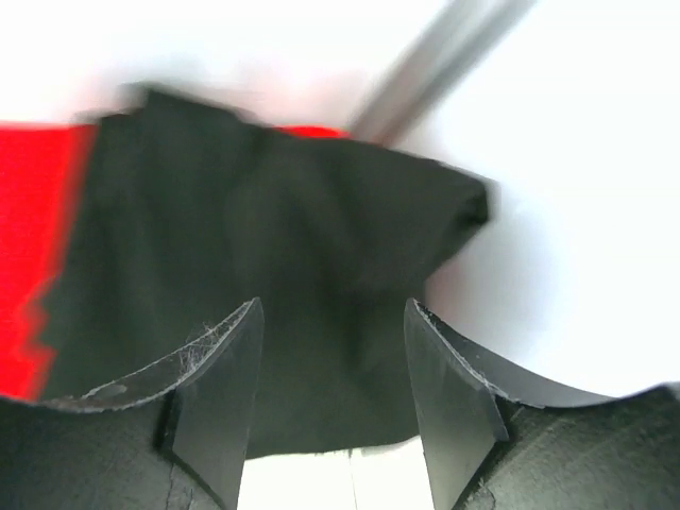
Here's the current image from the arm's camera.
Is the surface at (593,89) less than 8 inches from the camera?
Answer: Yes.
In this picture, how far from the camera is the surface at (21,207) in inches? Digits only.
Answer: 9.1
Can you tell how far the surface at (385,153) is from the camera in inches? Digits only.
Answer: 9.6
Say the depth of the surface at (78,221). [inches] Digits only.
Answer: 9.1
